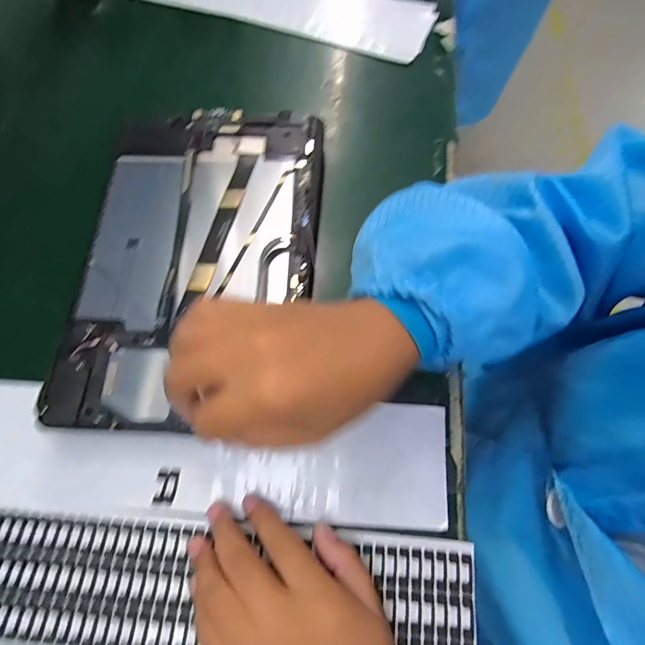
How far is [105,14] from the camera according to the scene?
37.8cm

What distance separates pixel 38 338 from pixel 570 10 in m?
1.018

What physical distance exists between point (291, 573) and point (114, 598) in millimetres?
107

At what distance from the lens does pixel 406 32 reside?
366 mm

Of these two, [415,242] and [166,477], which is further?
[166,477]

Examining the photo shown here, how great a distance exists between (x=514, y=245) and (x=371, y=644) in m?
0.204

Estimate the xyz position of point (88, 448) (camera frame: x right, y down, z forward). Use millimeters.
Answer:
(-145, 78, 234)

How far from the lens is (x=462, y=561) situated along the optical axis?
0.214 m

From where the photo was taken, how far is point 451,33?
0.360 metres

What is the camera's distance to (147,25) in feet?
1.251

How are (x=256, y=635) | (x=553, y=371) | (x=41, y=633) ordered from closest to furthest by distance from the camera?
(x=256, y=635), (x=41, y=633), (x=553, y=371)

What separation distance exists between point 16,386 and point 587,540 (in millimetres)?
335

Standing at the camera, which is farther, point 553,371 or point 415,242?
point 553,371

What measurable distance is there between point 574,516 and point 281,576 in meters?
0.145

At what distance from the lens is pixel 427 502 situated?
0.225m

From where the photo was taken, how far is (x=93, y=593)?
210mm

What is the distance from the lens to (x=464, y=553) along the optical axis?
215mm

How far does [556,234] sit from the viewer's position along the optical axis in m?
0.205

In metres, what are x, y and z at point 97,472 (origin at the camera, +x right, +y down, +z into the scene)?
(-0.137, 0.092, 0.229)

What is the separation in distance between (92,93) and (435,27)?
1.157 ft

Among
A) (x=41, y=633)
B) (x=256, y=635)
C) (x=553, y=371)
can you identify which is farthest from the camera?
(x=553, y=371)

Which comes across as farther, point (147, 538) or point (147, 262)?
point (147, 262)

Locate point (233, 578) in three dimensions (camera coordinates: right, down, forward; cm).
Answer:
(-4.4, 12.5, 18.3)
